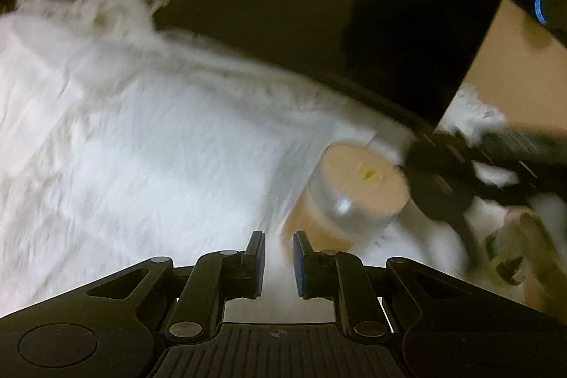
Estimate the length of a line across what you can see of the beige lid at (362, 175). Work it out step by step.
Real size ≈ 7.1 cm
Edge pixels: (329, 147), (401, 209)
Size in pixels = √((401 - 329)² + (209 - 147)²) = 95 px
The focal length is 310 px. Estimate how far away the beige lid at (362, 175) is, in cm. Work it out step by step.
Distance from the camera = focal length × real size / size in pixels = 310 × 7.1 / 95 = 23.2 cm
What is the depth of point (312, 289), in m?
0.094
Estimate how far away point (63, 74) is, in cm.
27.2
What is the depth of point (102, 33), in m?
0.342
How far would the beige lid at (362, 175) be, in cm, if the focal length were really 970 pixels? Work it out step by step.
Distance from the camera = focal length × real size / size in pixels = 970 × 7.1 / 95 = 72.5 cm
